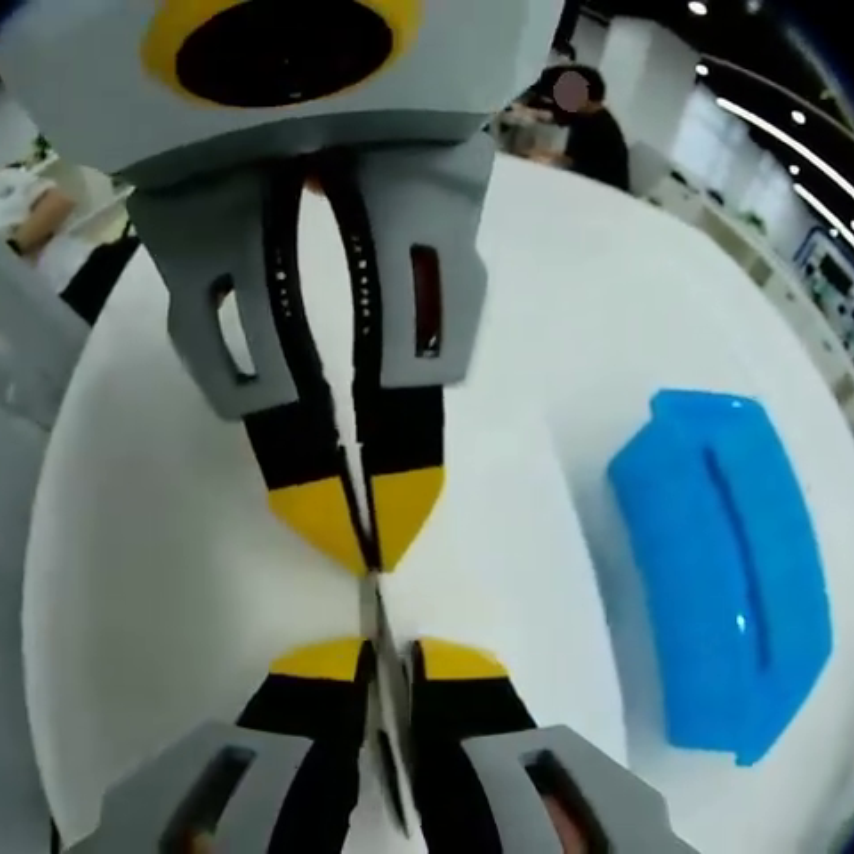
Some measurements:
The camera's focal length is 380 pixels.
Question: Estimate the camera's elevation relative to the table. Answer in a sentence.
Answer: It's 13.9 centimetres up.

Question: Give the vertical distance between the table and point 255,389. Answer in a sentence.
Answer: It's 6.9 centimetres up.

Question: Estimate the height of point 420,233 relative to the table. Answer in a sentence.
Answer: Its height is 10.3 centimetres.

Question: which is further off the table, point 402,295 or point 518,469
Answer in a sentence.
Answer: Point 402,295 is higher.

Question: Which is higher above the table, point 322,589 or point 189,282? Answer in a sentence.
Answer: It's point 189,282.

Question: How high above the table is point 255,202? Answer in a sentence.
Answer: Its height is 10.9 centimetres.

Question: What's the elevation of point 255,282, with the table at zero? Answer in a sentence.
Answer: It's 9.3 centimetres up.

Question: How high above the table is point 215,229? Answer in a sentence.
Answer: It's 10.5 centimetres up.

